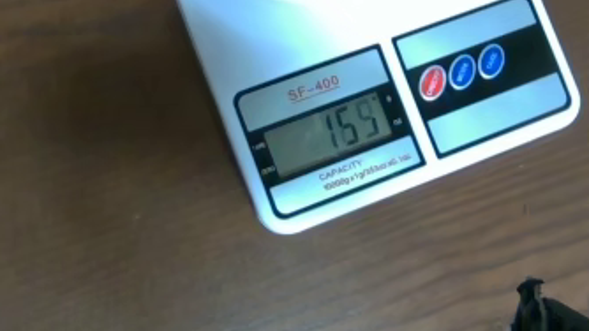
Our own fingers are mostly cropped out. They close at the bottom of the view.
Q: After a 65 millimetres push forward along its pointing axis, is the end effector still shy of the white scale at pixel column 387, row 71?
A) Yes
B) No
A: A) Yes
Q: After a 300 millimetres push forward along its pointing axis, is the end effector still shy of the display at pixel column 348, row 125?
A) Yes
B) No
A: B) No
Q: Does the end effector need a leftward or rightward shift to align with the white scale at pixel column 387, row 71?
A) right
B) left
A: A) right
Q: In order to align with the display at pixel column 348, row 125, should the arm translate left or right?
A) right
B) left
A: A) right
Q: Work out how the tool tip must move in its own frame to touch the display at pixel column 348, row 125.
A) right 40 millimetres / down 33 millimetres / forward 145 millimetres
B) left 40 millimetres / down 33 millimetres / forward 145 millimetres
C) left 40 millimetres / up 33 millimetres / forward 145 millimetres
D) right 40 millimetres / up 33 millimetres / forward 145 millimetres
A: A) right 40 millimetres / down 33 millimetres / forward 145 millimetres
